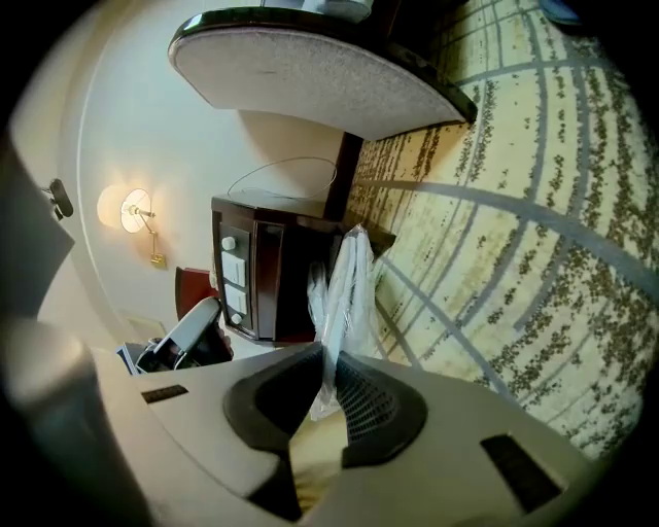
Operator: Estimate depth: pixel (x=447, y=359). Give it in cm.
Robot: 22 cm
Operator: checking depth order, pixel (x=307, y=173) or pixel (x=384, y=247) nearer the camera?
Robot: pixel (x=384, y=247)
Operator: Measure pixel (x=456, y=356) to pixel (x=296, y=363), straight line. Give it in cm.
Robot: 29 cm
Operator: How much more depth does pixel (x=269, y=317) have than pixel (x=456, y=356) (cm)?
Robot: 28 cm
Operator: Estimate how far from the lens pixel (x=296, y=363) is. Give it in cm.
Robot: 8 cm
